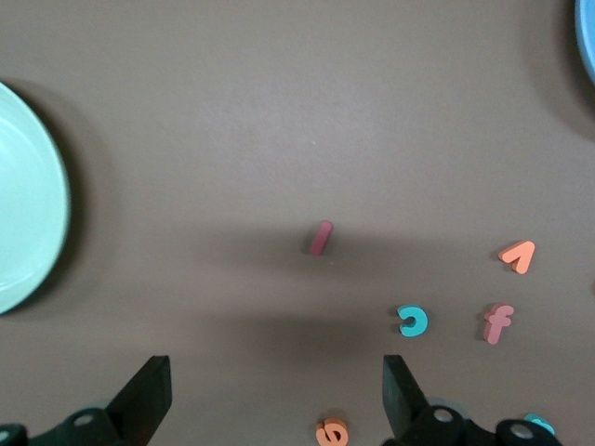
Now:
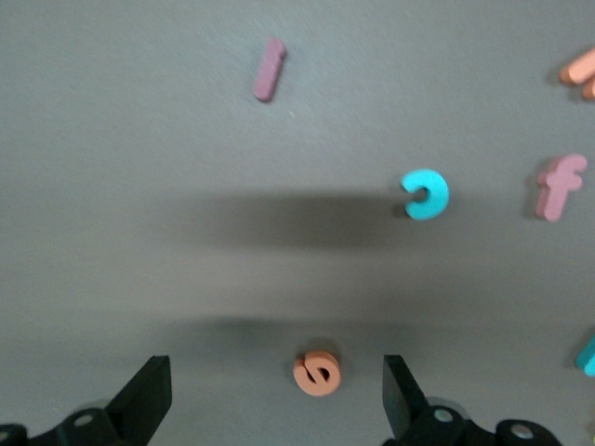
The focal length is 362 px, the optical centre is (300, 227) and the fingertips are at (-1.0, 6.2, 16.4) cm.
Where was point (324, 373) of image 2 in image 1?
[337, 434]
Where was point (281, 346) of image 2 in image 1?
[308, 412]
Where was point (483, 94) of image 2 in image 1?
[452, 261]
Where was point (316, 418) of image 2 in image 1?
out of view
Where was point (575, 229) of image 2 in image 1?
[508, 350]
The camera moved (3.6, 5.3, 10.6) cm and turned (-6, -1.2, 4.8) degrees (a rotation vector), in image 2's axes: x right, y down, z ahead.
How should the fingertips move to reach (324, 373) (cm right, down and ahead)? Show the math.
In image 1: (337, 434)
Lens distortion: small
With the camera's turn undone = (337, 434) rotated by (6, 1.2, -4.8) degrees = (357, 383)
Disparity in x = 357 - 324 = 33 px
Pixels from centre = 357 - 300 = 57 px
Depth = (focal length * move right - pixels from centre * move ahead) / disparity = (362 * 3.6 - 57 * 10.6) / 33 = (1303.2 - 604.2) / 33 = 699 / 33 = 21.2 cm
Right of the camera = (x - centre x) * depth / focal length = (324 - 300) * 21.2 / 362 = 1.4 cm
Down from the camera = (y - centre y) * depth / focal length = (373 - 227) * 21.2 / 362 = 8.6 cm
From the fingertips = (right, down, depth) - fingertips = (1.4, 8.6, 21.2) - (-1.0, 6.2, 16.4) = (2.4, 2.4, 4.8) cm
Is that point where the fingertips would close? no
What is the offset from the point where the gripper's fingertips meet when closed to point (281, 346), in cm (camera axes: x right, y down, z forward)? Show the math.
In image 1: (308, 412)
Lens distortion: small
With the camera's turn undone = (308, 412) rotated by (6, 1.2, -4.8) degrees = (328, 365)
Disparity in x = 328 - 281 = 47 px
Pixels from centre = 328 - 300 = 28 px
Depth = (focal length * move right - pixels from centre * move ahead) / disparity = (362 * 3.6 - 28 * 10.6) / 47 = (1303.2 - 296.8) / 47 = 1006.4 / 47 = 21.4 cm
Right of the camera = (x - centre x) * depth / focal length = (281 - 300) * 21.4 / 362 = -1.1 cm
Down from the camera = (y - centre y) * depth / focal length = (346 - 227) * 21.4 / 362 = 7.0 cm
From the fingertips = (right, down, depth) - fingertips = (-1.1, 7.0, 21.4) - (-1.0, 6.2, 16.4) = (-0.1, 0.8, 5.0) cm
Is that point where the fingertips would close? no
